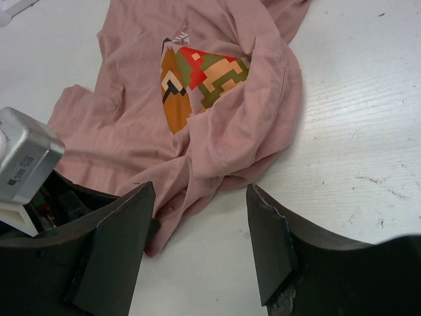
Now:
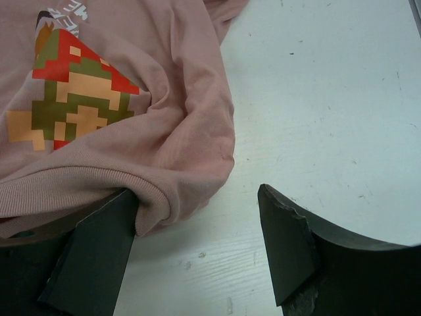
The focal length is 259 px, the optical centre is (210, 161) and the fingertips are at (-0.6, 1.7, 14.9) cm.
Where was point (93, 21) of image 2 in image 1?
[192, 35]
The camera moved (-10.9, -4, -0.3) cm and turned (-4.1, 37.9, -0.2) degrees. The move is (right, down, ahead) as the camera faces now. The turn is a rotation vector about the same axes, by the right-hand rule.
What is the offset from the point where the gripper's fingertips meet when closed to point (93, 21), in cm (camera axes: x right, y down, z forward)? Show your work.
Same point in image 1: (192, 35)
Lens distortion: small
With the camera's turn undone = (192, 35) rotated by (4.1, -37.9, 0.2) degrees = (-28, -40)
Parallax in x = -28 − 93 = -121 px
Pixels from centre = -28 − 210 = -238 px
Depth = (focal length × move right − pixels from centre × move ahead) ÷ parallax = (259 × (-10.9) − (-238) × (-0.3)) ÷ (-121) = (-2823.1 − 71.4) ÷ (-121) = -2894.5 ÷ (-121) = 23.9 cm
Right of the camera ≈ -11.0 cm
Down from the camera ≈ -13.2 cm
From the fingertips = (right, down, depth) − fingertips = (-11.0, -13.2, 23.9) − (-0.6, 1.7, 14.9) = (-10.4, -14.9, 9.0) cm
Between the fingers? no
